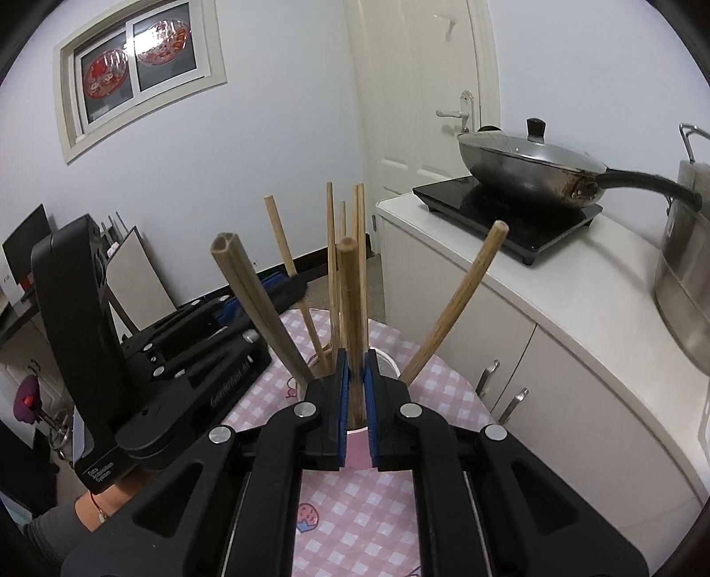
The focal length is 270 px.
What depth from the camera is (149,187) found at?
1.103m

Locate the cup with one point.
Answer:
(355, 448)

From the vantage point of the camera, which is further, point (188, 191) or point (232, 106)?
point (188, 191)

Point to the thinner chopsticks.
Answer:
(331, 266)

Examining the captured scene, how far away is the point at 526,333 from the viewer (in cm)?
30.2

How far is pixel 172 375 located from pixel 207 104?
151.2 centimetres

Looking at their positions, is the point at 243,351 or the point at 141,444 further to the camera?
the point at 243,351

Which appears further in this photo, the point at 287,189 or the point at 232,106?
the point at 287,189

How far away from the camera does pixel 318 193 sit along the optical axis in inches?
61.76

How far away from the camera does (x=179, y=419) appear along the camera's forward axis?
76 millimetres

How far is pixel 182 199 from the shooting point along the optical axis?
123.1 centimetres

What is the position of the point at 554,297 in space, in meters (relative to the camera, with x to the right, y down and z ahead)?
(0.257, 0.010, 0.282)

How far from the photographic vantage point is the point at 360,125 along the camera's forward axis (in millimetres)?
1383

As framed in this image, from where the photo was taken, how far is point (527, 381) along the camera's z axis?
0.318 m

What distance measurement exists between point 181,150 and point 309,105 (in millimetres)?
737

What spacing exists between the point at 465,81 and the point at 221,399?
1006 millimetres

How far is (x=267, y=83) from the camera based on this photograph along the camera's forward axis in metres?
1.097

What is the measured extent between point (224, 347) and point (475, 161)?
475 millimetres

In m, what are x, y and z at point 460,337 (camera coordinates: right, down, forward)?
(0.186, 0.083, 0.446)
